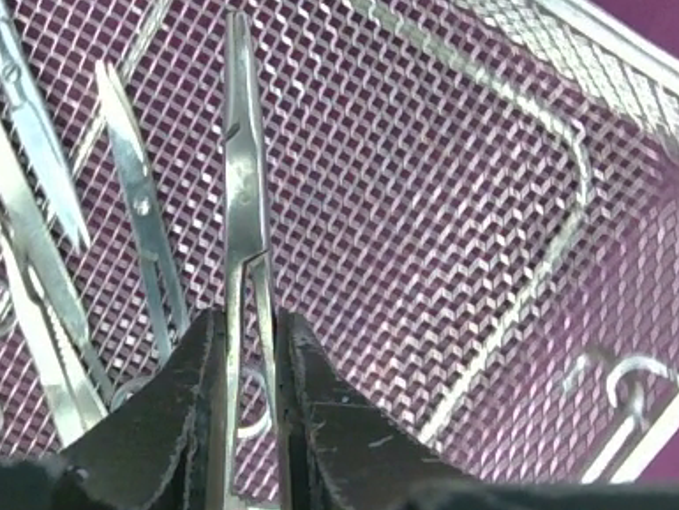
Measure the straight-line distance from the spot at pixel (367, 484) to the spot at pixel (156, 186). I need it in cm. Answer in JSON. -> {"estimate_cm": 19.2}
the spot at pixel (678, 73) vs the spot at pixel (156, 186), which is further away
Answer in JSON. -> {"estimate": "spot at pixel (156, 186)"}
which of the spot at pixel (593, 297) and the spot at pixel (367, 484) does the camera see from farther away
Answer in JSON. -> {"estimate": "spot at pixel (593, 297)"}
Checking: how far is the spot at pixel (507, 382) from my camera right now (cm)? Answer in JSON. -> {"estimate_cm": 28.3}
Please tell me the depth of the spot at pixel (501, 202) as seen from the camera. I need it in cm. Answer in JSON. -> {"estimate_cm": 26.3}
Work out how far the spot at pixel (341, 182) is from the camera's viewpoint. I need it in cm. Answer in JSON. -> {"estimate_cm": 25.5}
